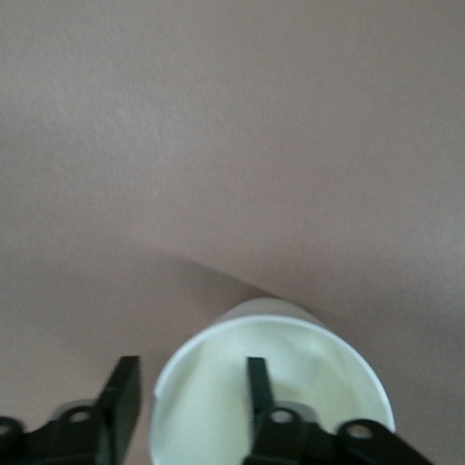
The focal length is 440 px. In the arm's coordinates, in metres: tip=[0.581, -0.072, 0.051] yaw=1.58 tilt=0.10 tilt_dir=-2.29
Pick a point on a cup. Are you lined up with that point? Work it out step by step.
Cup: at (200, 436)
Going straight down, the gripper lands at: (193, 390)
Gap right in the image ≈ 0.003 m
Gap up in the image ≈ -0.015 m
Image right, in the arm's axes = (cos(yaw), sin(yaw)) = (cos(1.58), sin(1.58)) = (-0.009, 1.000)
Image up, in the arm's axes = (-sin(yaw), cos(yaw)) = (-1.000, -0.009)
Move = gap right × image right + gap up × image up = 0.003 × (-0.009, 1.000) + (-0.015) × (-1.000, -0.009) = (0.015, 0.003) m
New position = tip + move = (0.581, -0.072) + (0.015, 0.003) = (0.596, -0.069) m
Length of the move = √(0.015² + 0.003²) = 0.015 m
Lined up (within 0.02 m)? 0.015 < 0.02, so yes
